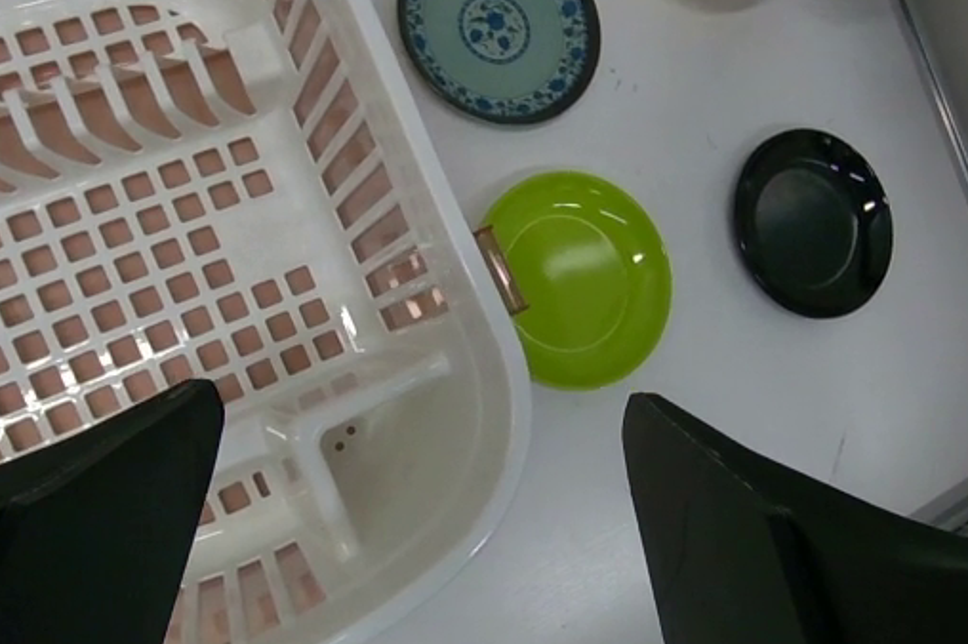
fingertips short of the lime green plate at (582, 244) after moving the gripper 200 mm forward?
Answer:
Yes
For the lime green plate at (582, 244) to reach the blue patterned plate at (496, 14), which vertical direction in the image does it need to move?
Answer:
Up
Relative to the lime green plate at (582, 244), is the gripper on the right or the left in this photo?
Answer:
Left
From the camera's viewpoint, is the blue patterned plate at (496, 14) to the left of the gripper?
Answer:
No
